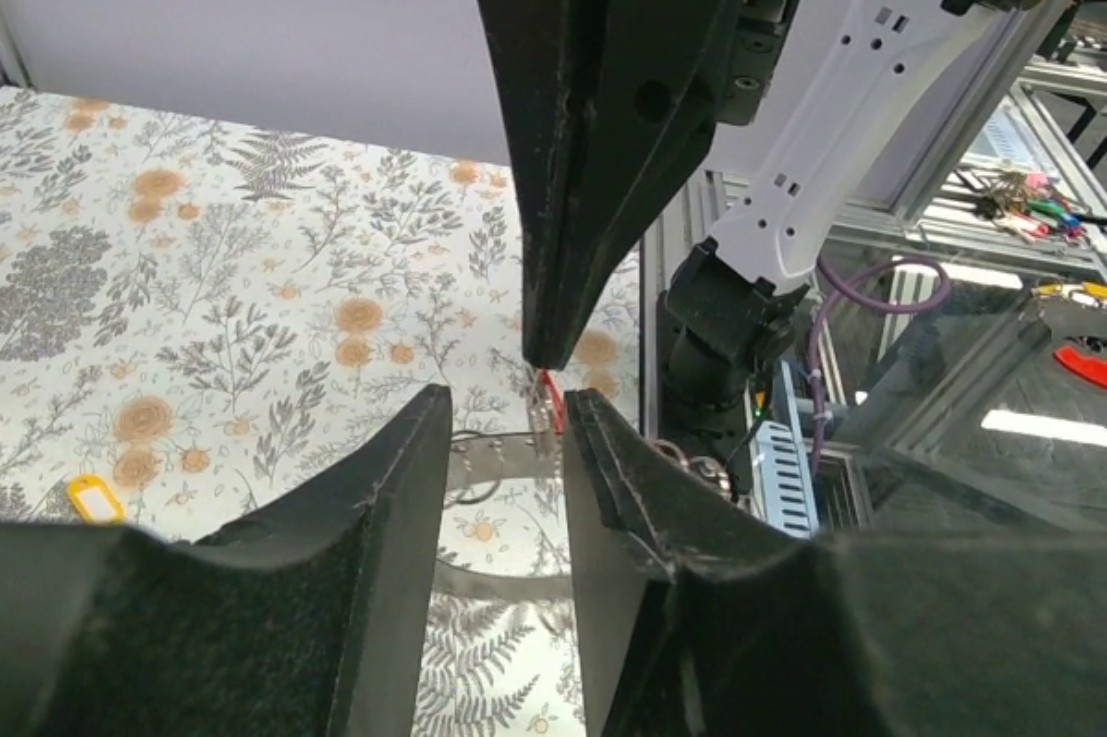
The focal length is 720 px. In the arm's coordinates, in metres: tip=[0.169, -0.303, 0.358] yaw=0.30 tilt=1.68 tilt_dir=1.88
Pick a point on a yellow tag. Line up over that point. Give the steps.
Yellow tag: pixel (91, 495)
Going straight down, the gripper lands: below the image
Offset right in the image: about -0.244 m
Offset up in the image: about 0.160 m
Image right, in the arm's axes = (cos(yaw), sin(yaw)) = (cos(0.30), sin(0.30)) = (0.955, 0.296)
Image up, in the arm's axes = (-sin(yaw), cos(yaw)) = (-0.296, 0.955)
Move = offset right * image right + offset up * image up = -0.244 * (0.955, 0.296) + 0.160 * (-0.296, 0.955) = (-0.280, 0.081) m
Target = tip + move = (0.169, -0.303) + (-0.280, 0.081) = (-0.111, -0.222) m
Length of the move = sqrt((-0.280)^2 + 0.081^2) = 0.291 m
Lined up already (within 0.02 m)? 0.291 >= 0.02, so no
